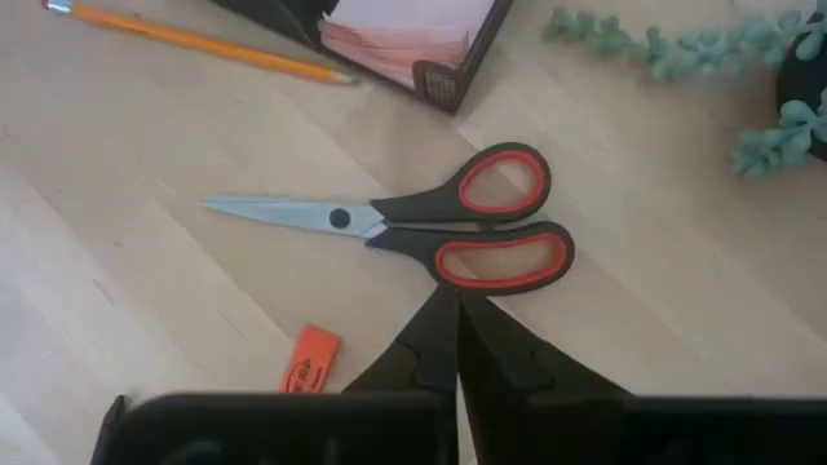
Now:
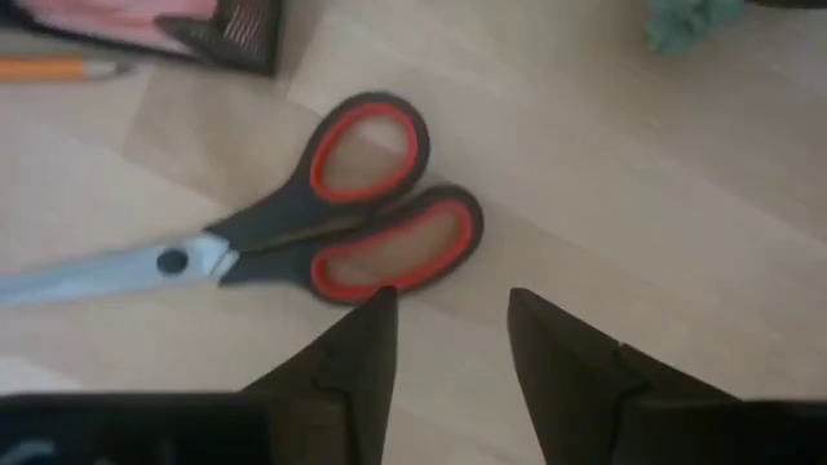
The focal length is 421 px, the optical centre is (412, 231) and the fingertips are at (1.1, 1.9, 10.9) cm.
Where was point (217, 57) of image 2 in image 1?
[427, 93]
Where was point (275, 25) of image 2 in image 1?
[468, 82]
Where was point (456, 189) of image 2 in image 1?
[560, 228]
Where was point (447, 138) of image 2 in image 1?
[561, 191]
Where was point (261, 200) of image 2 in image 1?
[415, 194]
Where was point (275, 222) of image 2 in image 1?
[420, 212]
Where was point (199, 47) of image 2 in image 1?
[422, 84]
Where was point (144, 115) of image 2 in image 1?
[355, 114]
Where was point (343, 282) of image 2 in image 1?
[453, 271]
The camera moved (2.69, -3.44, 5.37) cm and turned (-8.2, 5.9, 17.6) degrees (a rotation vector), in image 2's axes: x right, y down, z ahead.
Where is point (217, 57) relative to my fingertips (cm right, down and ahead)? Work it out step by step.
In image 1: (427, 93)
Lens distortion: small
With the camera's turn undone = (427, 93) rotated by (8.2, -5.9, -17.6) degrees = (329, 31)
Shift in x = 329 - 217 = 112 px
Pixels from centre = 329 - 412 = -83 px
Depth = (focal length * move right - pixels from centre * move ahead) / shift = (421 * 2.69 - (-83) * 5.37) / 112 = (1132.49 - (-445.71)) / 112 = 1578.2 / 112 = 14.1 cm
Right of the camera = (x - centre x) * depth / focal length = (217 - 412) * 14.1 / 421 = -6.5 cm
Down from the camera = (y - centre y) * depth / focal length = (57 - 231) * 14.1 / 421 = -5.8 cm
From the fingertips = (right, down, depth) - fingertips = (-6.5, -5.8, 14.1) - (1.1, 1.9, 10.9) = (-7.6, -7.7, 3.2) cm
Between the fingers? no
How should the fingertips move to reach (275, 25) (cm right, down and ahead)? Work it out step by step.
In image 1: (468, 82)
Lens distortion: small
With the camera's turn undone = (468, 82) rotated by (8.2, -5.9, -17.6) degrees = (367, 7)
Shift in x = 367 - 275 = 92 px
Pixels from centre = 367 - 412 = -45 px
Depth = (focal length * move right - pixels from centre * move ahead) / shift = (421 * 2.69 - (-45) * 5.37) / 92 = (1132.49 - (-241.65)) / 92 = 1374.14 / 92 = 14.9 cm
Right of the camera = (x - centre x) * depth / focal length = (275 - 412) * 14.9 / 421 = -4.8 cm
Down from the camera = (y - centre y) * depth / focal length = (25 - 231) * 14.9 / 421 = -7.3 cm
From the fingertips = (right, down, depth) - fingertips = (-4.8, -7.3, 14.9) - (1.1, 1.9, 10.9) = (-5.9, -9.2, 4.0) cm
Between the fingers? no
